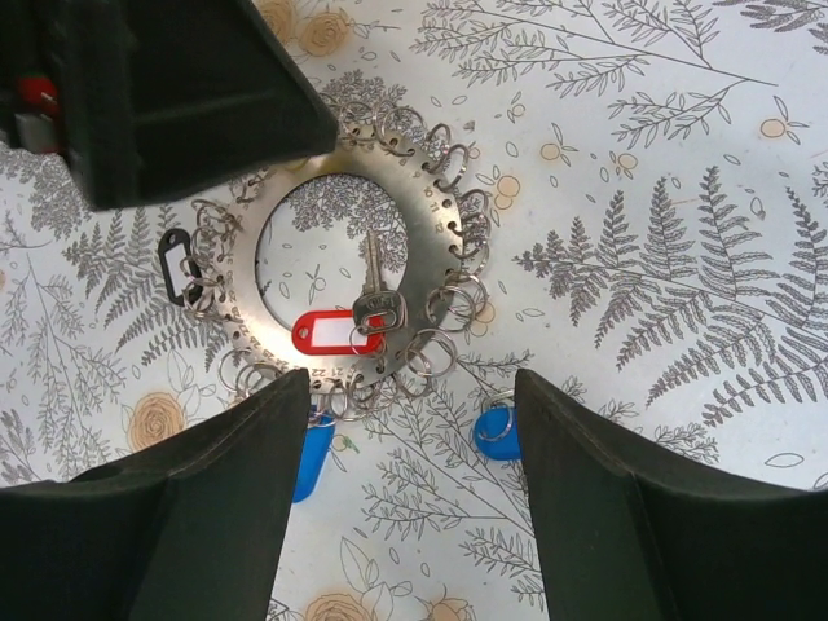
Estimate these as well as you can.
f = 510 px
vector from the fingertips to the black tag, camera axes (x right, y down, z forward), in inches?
-5.4, -2.3, 5.6
